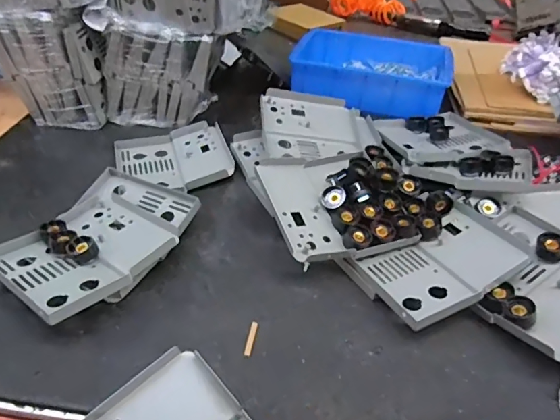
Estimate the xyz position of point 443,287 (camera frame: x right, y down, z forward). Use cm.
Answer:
(18.0, 8.6, 49.8)

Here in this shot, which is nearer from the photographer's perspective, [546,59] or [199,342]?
[199,342]

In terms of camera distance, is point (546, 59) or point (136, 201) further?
point (546, 59)

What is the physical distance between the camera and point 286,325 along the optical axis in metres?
0.471

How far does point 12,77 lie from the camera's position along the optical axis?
755 mm

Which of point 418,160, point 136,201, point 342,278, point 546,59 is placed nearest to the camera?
point 342,278

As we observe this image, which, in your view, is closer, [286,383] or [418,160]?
[286,383]

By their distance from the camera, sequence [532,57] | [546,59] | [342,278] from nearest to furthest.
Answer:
1. [342,278]
2. [546,59]
3. [532,57]

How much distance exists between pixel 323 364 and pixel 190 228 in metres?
0.248

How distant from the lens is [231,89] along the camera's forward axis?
0.927 m

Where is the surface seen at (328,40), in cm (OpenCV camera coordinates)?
(10.5, -37.0, 98.6)

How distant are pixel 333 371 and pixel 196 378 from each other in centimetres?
13.0

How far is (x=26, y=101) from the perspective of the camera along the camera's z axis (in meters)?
0.784

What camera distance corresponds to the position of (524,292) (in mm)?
491

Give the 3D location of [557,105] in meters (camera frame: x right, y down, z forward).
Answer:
(0.449, -0.170, 0.731)

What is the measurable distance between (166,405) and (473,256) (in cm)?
36.6

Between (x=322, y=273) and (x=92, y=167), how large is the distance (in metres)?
0.425

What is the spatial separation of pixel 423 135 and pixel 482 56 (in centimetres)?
43.4

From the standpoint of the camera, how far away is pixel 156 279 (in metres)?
0.524

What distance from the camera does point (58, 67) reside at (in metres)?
0.738

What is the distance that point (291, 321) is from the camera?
1.563 ft

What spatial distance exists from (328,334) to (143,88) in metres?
0.537

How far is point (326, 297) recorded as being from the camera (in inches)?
19.90
